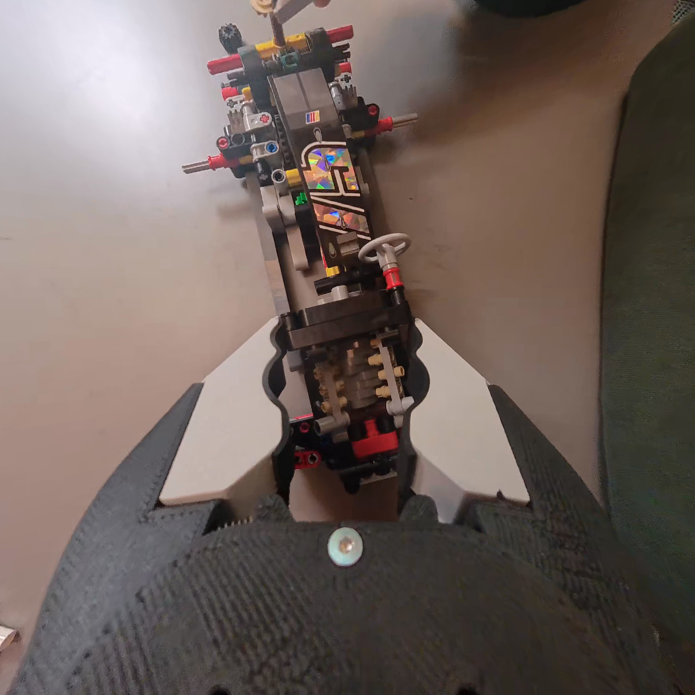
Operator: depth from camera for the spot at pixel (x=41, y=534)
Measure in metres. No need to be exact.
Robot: 0.16 metres
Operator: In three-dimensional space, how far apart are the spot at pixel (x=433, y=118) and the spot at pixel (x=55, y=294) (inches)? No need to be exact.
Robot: 10 inches
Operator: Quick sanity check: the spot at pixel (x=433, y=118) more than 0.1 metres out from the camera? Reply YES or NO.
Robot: YES
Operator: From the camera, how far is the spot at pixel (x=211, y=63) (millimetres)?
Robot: 150 millimetres
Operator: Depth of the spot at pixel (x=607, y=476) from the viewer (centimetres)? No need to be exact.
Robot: 17 centimetres
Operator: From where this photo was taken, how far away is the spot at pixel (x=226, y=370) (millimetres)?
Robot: 97 millimetres
